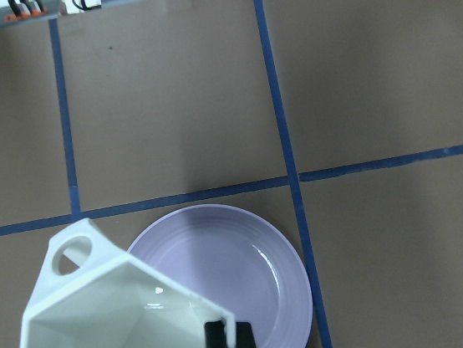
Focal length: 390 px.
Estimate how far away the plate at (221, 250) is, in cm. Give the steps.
Real size ≈ 17.9 cm
Edge pixels: (170, 213), (309, 328)
Size in the image = √((309 - 170)² + (328 - 213)²) = 180 px
Depth = focal length × real size / size in the image = 390 × 17.9 / 180 = 38.8 cm
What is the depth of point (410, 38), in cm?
43.0
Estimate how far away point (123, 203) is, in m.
0.422
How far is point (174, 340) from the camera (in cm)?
22.0
